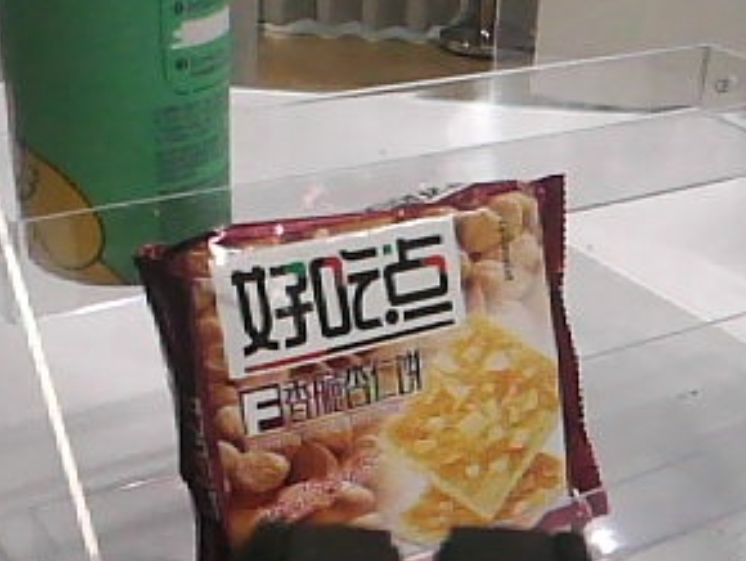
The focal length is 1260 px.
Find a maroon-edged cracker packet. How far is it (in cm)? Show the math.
Pixel: (376, 369)
Endpoints: (349, 216), (405, 550)
Size in the image = √((405 - 349)² + (550 - 216)²) = 339 px
Actual size ≈ 10.2 cm
Depth = focal length × actual size / size in the image = 1260 × 10.2 / 339 = 37.9 cm
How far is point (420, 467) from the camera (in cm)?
38.2
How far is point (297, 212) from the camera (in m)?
0.384
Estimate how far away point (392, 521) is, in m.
0.379
